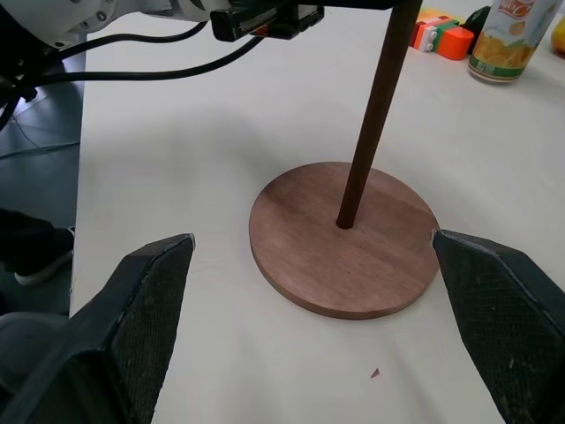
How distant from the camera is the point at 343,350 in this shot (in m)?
0.20

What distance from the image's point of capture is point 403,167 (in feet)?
1.01

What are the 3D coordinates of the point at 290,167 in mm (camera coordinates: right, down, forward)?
(11, -41, 308)

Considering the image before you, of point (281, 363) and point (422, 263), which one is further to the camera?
point (422, 263)

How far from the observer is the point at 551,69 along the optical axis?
44.7cm

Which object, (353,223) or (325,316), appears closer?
(325,316)

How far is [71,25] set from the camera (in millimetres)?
208

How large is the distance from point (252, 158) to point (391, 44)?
172 millimetres

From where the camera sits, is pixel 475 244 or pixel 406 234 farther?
pixel 406 234

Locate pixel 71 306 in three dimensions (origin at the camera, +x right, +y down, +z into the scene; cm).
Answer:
(-12.6, 5.6, 21.0)

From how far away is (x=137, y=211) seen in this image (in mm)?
271

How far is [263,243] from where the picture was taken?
0.24m

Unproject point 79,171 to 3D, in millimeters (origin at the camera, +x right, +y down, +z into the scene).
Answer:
(-176, -38, 306)

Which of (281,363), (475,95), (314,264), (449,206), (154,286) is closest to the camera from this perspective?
(154,286)

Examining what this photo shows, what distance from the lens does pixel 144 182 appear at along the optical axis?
294mm

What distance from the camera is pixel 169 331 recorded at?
0.08 metres

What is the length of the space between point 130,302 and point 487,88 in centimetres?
47.6

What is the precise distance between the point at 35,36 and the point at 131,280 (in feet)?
0.73

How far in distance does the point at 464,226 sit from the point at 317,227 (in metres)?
0.12

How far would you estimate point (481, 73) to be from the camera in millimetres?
408

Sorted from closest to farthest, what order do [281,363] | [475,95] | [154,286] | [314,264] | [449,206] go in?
[154,286]
[281,363]
[314,264]
[449,206]
[475,95]

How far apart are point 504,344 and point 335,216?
0.18 m

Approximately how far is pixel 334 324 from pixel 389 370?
0.04 metres
